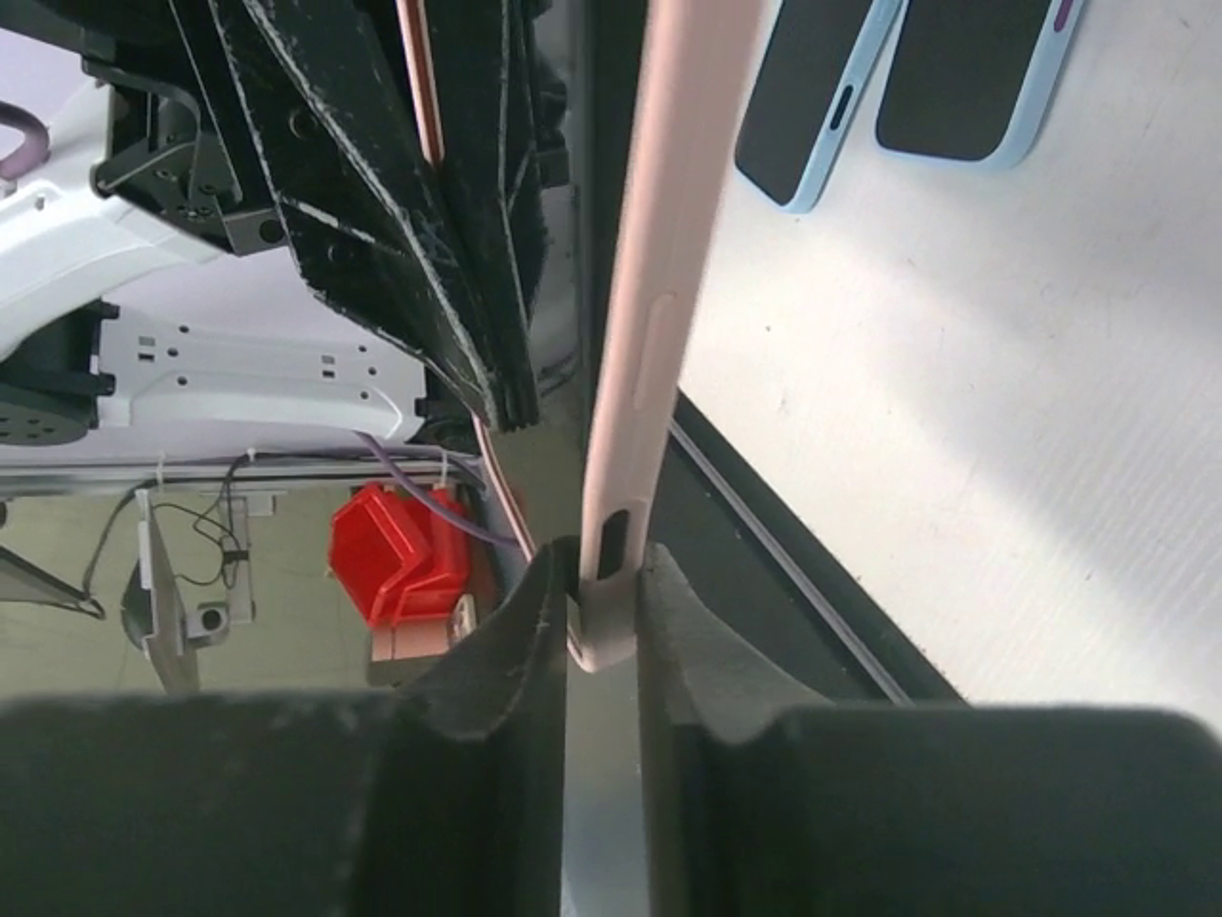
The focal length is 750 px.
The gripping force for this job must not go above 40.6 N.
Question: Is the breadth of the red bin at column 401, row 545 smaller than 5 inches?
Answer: Nope

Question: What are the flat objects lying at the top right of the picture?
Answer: Phones or phone cases

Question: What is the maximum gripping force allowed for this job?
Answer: The maximum gripping force allowed is 40.6 N.

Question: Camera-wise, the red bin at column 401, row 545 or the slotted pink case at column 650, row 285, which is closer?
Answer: slotted pink case

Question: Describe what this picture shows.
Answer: A gripper holds a slotted object beside a table with two phone-like items on it, with another robot arm and some equipment in the background.

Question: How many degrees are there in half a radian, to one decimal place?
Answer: Half a radian is about 28.6 degrees.

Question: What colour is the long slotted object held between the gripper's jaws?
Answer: Light pink

